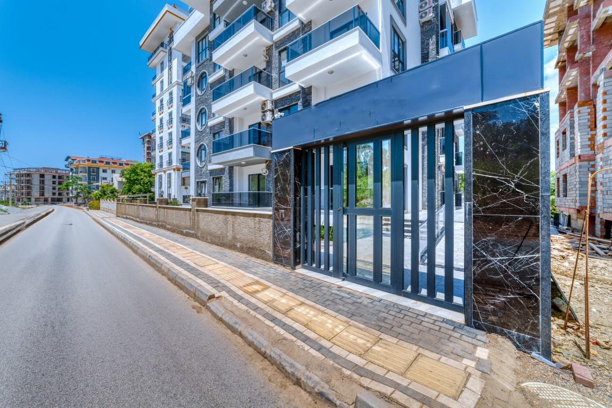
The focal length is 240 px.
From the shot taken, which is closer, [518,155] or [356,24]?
[518,155]

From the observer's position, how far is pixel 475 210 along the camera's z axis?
10.2ft

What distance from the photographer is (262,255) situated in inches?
264

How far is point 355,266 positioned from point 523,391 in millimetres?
2938

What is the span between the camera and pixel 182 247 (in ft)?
28.8

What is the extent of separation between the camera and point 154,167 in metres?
40.7

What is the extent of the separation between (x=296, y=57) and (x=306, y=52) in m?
0.87

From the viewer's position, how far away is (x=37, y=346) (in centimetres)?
304

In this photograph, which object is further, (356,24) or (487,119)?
(356,24)

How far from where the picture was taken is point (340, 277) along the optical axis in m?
5.07

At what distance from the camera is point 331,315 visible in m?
3.55

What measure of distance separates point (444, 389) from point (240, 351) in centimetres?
224

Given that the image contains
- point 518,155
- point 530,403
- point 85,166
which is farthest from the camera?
point 85,166

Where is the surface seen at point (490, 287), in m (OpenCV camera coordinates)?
(2.31, 1.05, 3.00)

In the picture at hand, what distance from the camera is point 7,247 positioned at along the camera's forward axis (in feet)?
33.7

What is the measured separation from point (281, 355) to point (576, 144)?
695 inches

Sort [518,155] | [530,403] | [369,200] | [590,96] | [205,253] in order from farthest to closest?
[590,96] > [205,253] > [369,200] > [518,155] > [530,403]

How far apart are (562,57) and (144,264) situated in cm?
2486

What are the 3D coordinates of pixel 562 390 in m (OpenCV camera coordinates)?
(2.29, 1.67, 2.14)

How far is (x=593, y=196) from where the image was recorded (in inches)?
460

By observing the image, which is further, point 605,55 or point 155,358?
point 605,55

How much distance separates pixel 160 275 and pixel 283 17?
1626 centimetres

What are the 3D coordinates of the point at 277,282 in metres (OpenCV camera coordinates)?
(-0.60, 1.63, 4.97)
